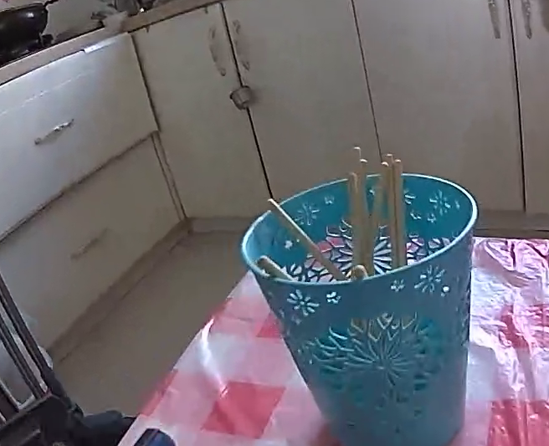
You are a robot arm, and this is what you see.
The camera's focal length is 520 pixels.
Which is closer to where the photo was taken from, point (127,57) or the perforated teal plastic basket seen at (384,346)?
The perforated teal plastic basket seen at (384,346).

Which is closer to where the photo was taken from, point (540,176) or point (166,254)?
Point (540,176).

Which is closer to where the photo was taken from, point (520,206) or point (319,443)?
Point (319,443).

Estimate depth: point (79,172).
1.37 meters.

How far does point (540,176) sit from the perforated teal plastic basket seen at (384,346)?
1.08 meters.

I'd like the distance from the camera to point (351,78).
1.27 meters.

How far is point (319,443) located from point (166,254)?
1.44 meters.

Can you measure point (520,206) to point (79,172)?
1.19 meters.

